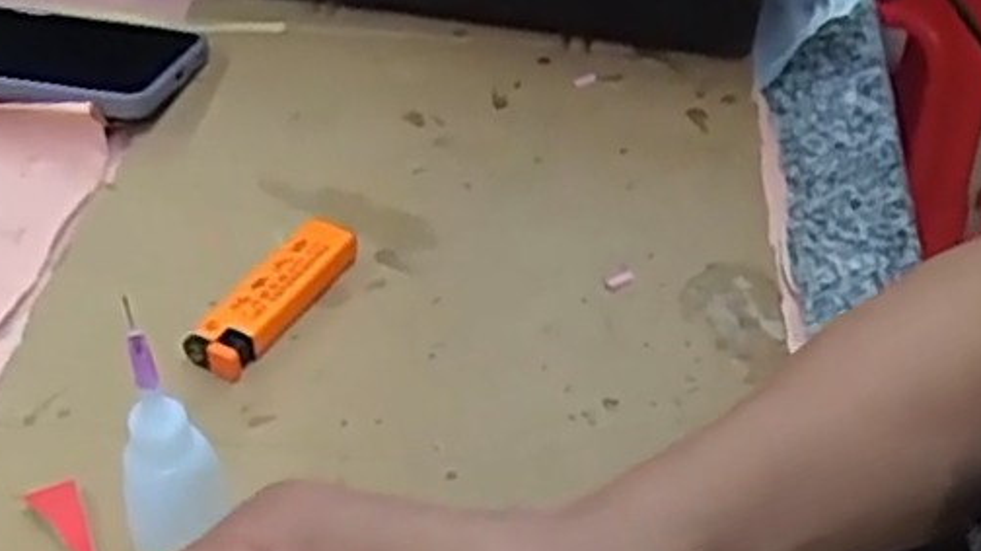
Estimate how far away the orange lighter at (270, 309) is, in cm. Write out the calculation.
Opposite edges: (201, 367), (343, 227)
True size ≈ 7.4 cm
Apparent size = √((343 − 201)² + (367 − 227)²) = 199 px
Focal length ≈ 1230 px
Distance from the camera = focal length × true size ÷ apparent size = 1230 × 7.4 ÷ 199 = 45.7 cm
